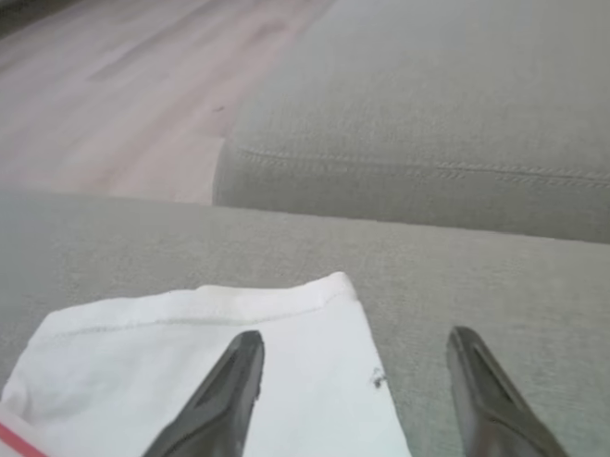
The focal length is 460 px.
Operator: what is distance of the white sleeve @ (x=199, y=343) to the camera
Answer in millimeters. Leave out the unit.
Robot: 178
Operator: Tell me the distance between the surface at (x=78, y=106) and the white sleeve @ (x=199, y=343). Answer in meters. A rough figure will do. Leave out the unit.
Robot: 1.46
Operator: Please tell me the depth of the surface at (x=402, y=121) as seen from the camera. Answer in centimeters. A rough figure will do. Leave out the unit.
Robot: 39
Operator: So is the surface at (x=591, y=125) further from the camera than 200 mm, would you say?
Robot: Yep.
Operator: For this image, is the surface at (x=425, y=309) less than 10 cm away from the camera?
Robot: Nope.
